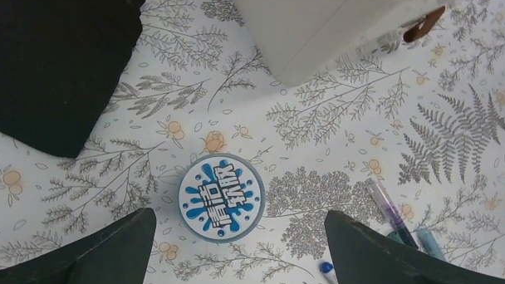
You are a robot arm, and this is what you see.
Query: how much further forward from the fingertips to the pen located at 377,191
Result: 12.1 centimeters.
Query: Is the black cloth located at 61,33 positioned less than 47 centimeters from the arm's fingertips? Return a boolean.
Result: True
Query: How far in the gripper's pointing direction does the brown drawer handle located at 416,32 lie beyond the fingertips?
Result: 22.5 centimeters.
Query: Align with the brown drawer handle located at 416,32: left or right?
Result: Right.
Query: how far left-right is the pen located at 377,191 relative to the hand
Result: Right: 13.9 centimeters.
